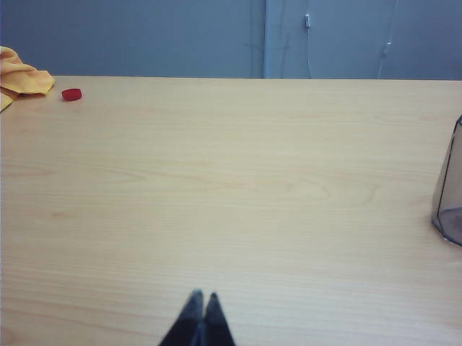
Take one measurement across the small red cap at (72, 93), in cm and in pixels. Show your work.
True size ≈ 3.5 cm
Edges: (62, 96), (81, 92)
Size in the image = √((81 - 62)² + (96 - 92)²) = 19 px
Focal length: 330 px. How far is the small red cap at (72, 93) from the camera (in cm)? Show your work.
Depth = focal length · true size / size in the image = 330 · 3.5 / 19 = 60.8 cm
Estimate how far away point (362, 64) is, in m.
1.77
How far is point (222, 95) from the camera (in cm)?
62.1
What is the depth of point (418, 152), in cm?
42.8
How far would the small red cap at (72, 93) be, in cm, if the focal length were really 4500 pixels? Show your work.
Depth = focal length · true size / size in the image = 4500 · 3.5 / 19 = 828.9 cm
